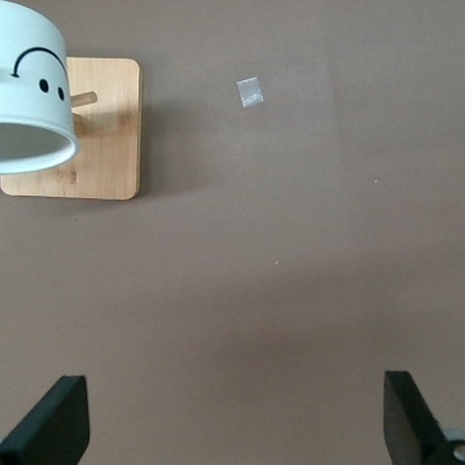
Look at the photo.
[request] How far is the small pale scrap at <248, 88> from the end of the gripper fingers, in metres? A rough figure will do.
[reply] 0.45
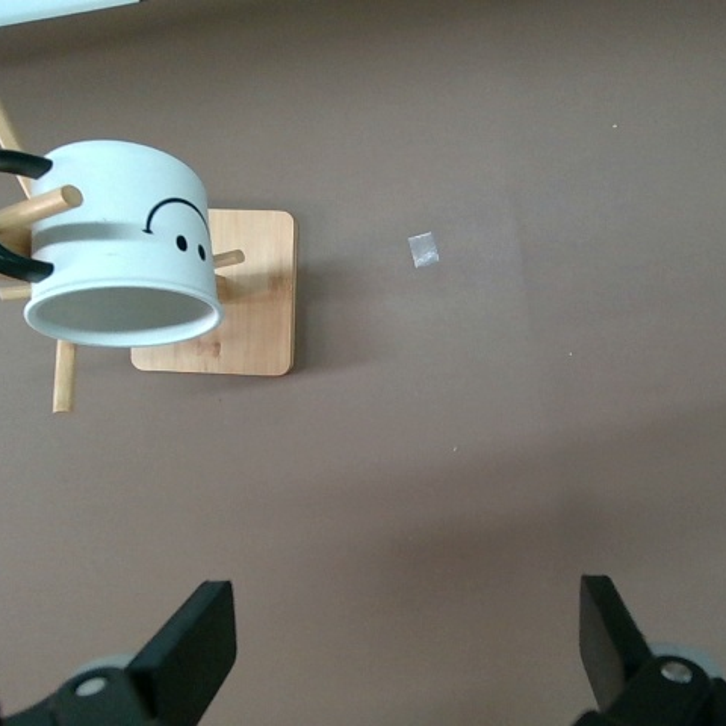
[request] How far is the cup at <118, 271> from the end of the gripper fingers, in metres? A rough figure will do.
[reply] 0.22
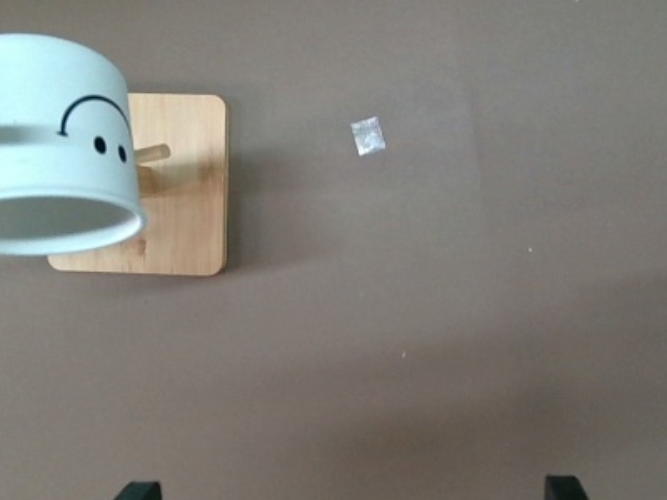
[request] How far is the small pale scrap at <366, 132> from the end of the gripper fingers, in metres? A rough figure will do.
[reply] 0.44
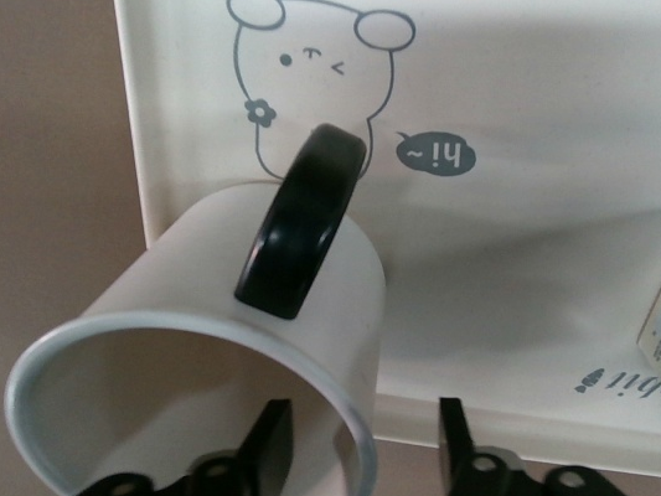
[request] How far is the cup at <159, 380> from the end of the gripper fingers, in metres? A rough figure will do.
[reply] 0.08
